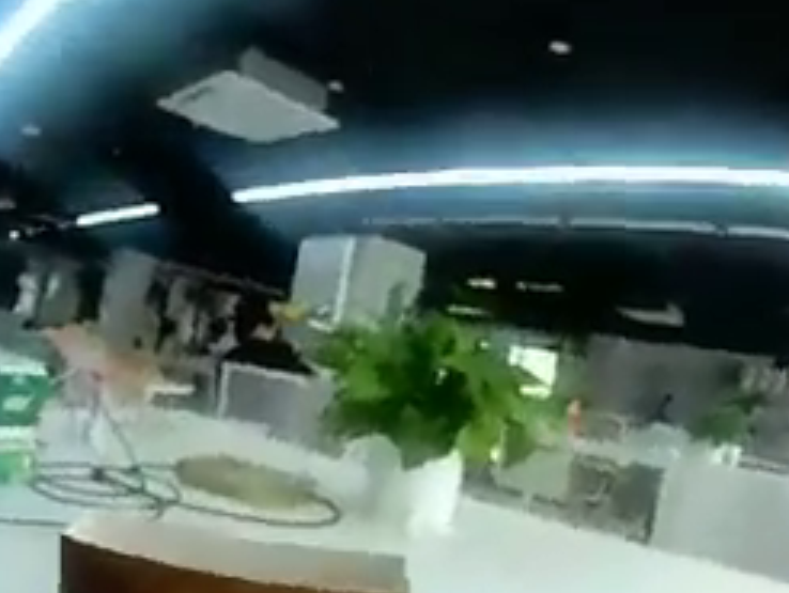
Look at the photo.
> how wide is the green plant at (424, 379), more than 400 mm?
nope
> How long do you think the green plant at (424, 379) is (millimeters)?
275 mm
